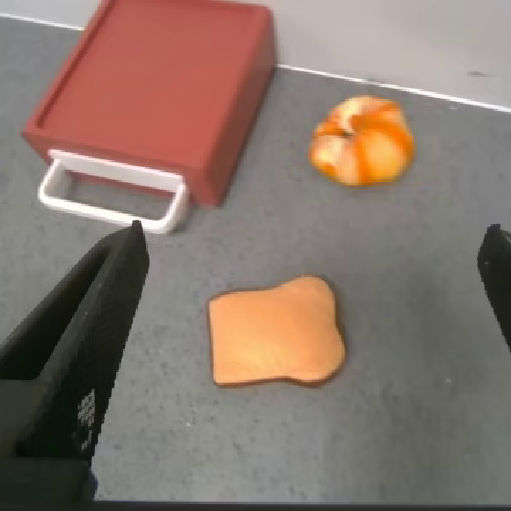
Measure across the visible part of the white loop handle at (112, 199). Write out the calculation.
True size ≈ 6.0 cm
Edge pixels: (107, 222), (121, 164)
Size in pixels = sqrt((121 - 107)^2 + (222 - 164)^2) = 60 px
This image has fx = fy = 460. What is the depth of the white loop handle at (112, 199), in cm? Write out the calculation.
Distance from the camera = focal length * true size / size in pixels = 460 * 6.0 / 60 = 46.0 cm
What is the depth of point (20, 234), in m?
0.496
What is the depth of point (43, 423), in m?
0.065
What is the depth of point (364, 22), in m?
0.470
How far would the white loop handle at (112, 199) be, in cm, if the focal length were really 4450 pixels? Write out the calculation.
Distance from the camera = focal length * true size / size in pixels = 4450 * 6.0 / 60 = 445.0 cm
